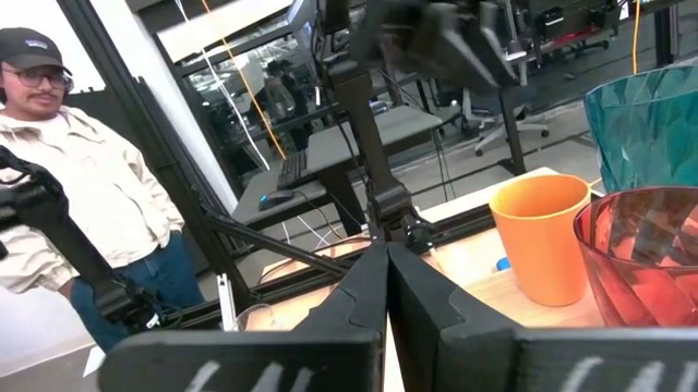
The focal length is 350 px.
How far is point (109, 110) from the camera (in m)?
2.786
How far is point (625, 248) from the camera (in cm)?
24.6
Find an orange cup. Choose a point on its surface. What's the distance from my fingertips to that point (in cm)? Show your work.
Where the fingertips would meet: pixel (390, 255), depth ≈ 10.9 cm
Orange cup: pixel (537, 205), depth ≈ 33.4 cm
Forward = object depth - fingertip depth = 33.4 - 10.9 = 22.5 cm
Right of the fingertips ≈ 16.2 cm
Down from the fingertips ≈ -0.9 cm
Distance = √(forward² + right² + down²) = √(22.5² + 16.2² + (-0.9)²) = 27.7 cm
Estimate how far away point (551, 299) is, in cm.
32.0
